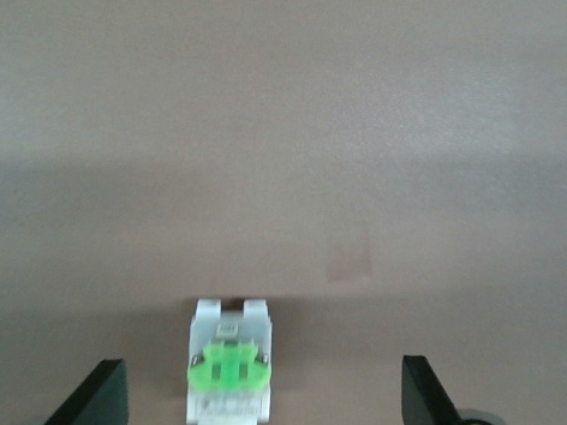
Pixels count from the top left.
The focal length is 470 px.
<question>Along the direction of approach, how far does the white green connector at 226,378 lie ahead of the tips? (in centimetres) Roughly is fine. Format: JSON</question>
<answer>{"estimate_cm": 4}</answer>
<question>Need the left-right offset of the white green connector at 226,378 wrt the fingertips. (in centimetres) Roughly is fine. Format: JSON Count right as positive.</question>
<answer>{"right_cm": -2}</answer>
